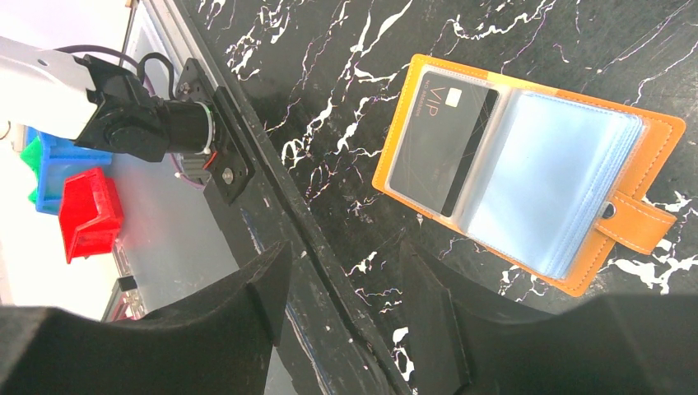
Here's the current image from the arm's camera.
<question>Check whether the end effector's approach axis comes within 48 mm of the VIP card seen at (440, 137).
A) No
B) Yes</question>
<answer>A) No</answer>
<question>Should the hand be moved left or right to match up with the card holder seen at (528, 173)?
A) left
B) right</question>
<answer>B) right</answer>
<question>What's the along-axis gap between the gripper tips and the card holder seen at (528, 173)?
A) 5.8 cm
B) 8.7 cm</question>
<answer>A) 5.8 cm</answer>
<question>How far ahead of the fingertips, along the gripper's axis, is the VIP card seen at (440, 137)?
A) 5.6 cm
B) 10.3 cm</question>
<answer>B) 10.3 cm</answer>
